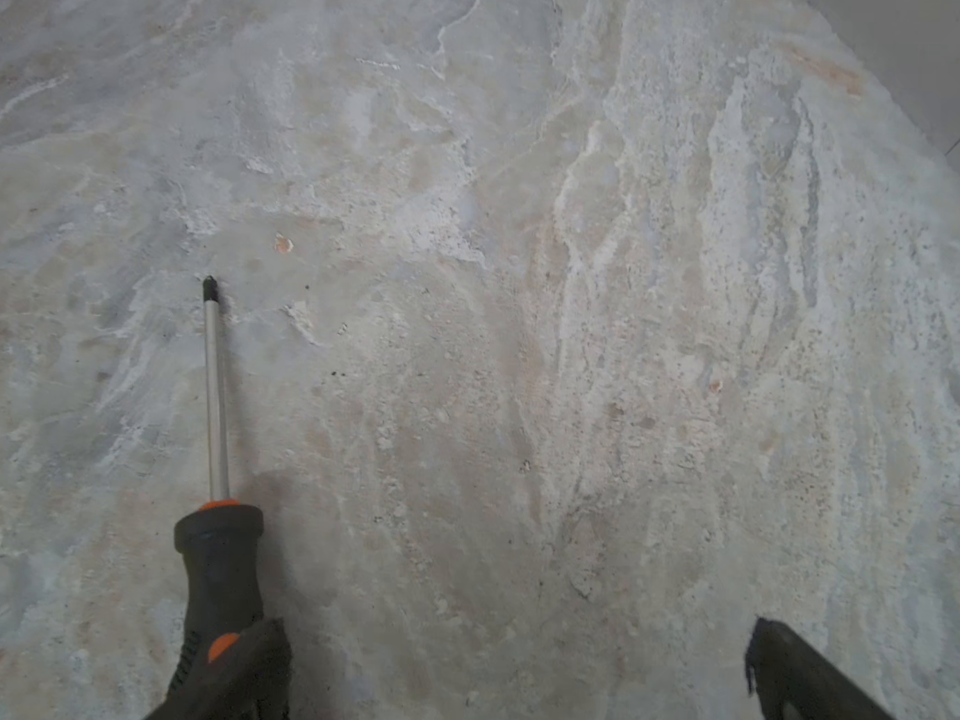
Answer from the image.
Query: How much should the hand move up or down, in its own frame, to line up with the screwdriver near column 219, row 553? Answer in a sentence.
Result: The gripper should go 23 millimetres down.
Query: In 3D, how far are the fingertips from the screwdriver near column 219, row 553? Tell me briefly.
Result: 104 millimetres from the fingertips.
